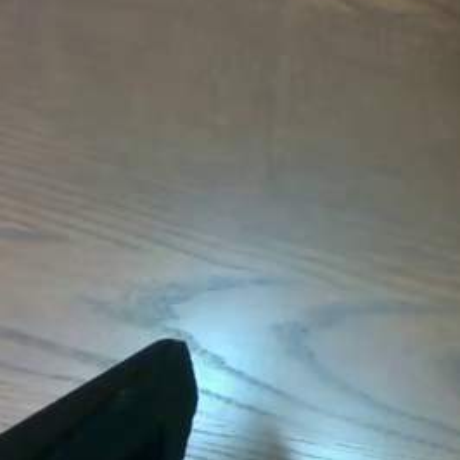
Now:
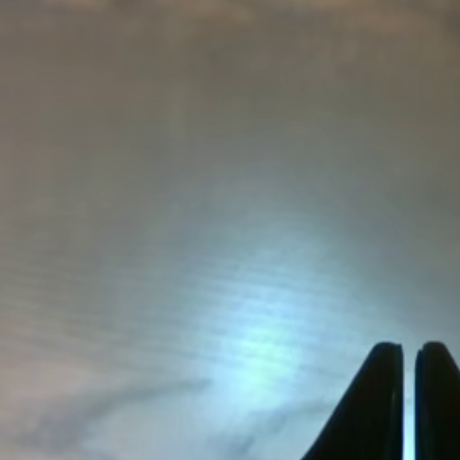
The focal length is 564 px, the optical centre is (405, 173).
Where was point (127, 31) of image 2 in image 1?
[255, 11]
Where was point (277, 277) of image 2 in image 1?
[343, 201]
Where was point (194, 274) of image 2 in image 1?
[280, 193]
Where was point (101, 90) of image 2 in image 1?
[229, 50]
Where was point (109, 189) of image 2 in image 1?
[224, 123]
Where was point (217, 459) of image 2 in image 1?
[277, 342]
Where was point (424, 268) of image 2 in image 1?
[453, 205]
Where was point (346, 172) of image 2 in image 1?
[403, 128]
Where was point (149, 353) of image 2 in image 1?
[236, 252]
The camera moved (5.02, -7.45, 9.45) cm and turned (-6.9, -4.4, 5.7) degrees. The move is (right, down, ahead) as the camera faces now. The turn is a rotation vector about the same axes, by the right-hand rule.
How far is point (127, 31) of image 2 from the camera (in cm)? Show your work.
In image 1: (255, 11)
Lens distortion: small
Without the rotation = (255, 11) rotated by (6.9, 4.4, -5.7) degrees = (276, -47)
Disparity in x = 276 − 127 = 149 px
Pixels from centre = 276 − 405 = -129 px
Depth = (focal length × move right − pixels from centre × move ahead) ÷ disparity = (564 × 5.02 − (-129) × 9.45) ÷ 149 = (2831.28 − (-1219.05)) ÷ 149 = 4050.33 ÷ 149 = 27.2 cm
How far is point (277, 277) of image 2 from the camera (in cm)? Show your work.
In image 1: (343, 201)
Lens distortion: small
Without the rotation = (343, 201) rotated by (6.9, 4.4, -5.7) degrees = (386, 137)
Disparity in y = 137 − 277 = -140 px
Pixels from centre = 137 − 173 = -36 px
Depth = (focal length × move down − pixels from centre × move ahead) ÷ disparity = (564 × (-7.45) − (-36) × 9.45) ÷ (-140) = (-4201.8 − (-340.2)) ÷ (-140) = -3861.6 ÷ (-140) = 27.6 cm
